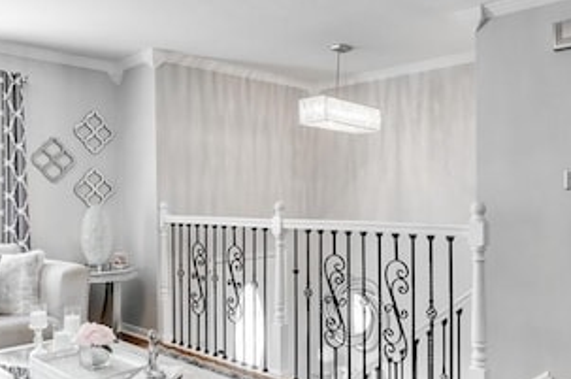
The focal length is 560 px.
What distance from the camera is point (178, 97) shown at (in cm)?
499

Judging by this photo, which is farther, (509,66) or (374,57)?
(374,57)

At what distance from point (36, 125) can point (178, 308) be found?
1963 millimetres

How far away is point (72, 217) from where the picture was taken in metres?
4.76

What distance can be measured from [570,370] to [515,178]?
47.8 inches

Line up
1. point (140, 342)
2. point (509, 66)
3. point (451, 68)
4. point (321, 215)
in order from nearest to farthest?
point (509, 66)
point (140, 342)
point (451, 68)
point (321, 215)

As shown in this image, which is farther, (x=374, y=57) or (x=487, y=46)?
(x=374, y=57)

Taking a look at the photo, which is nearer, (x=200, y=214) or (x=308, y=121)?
(x=308, y=121)

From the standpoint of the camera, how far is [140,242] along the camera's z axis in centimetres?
484

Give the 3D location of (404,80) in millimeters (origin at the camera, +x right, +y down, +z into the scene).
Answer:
(1158, -1076, 5713)

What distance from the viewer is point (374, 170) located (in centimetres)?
596

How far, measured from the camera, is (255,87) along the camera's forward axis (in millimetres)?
5750

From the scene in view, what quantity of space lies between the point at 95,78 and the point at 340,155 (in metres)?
2.71

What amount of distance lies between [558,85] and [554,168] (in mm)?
500

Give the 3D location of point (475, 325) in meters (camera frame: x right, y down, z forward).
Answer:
(0.93, 0.68, 2.81)

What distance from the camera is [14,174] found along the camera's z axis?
170 inches

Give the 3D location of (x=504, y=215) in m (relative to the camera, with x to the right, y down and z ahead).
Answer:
(1.42, 0.18, 3.78)

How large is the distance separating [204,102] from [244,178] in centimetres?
87

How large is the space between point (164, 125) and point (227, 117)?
0.76 metres

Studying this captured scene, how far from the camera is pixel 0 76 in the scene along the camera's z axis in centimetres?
430

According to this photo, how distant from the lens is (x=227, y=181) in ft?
17.8

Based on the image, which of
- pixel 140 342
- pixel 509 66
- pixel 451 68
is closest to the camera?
pixel 509 66

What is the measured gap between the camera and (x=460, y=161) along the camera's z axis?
210 inches
